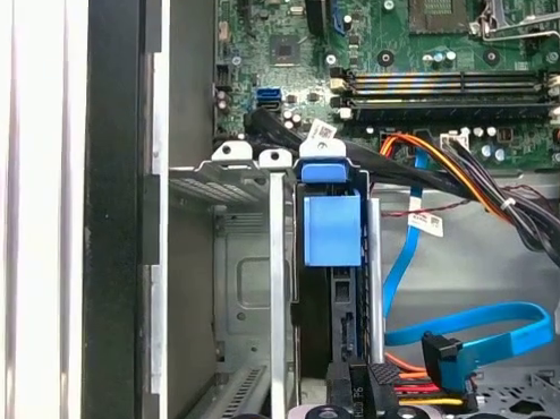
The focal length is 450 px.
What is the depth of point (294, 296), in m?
0.171
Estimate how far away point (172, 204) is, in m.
0.229
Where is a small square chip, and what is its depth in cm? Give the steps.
Pixel: (283, 44)
Edge pixels: (285, 35), (285, 65)
Apparent span = 65 - 35 = 30 px
Actual span ≈ 2.1 cm
Distance = focal length * actual span / apparent span = 450 * 2.1 / 30 = 31.5 cm
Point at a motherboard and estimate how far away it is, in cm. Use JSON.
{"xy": [351, 35], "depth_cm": 31.7}
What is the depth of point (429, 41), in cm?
31.7
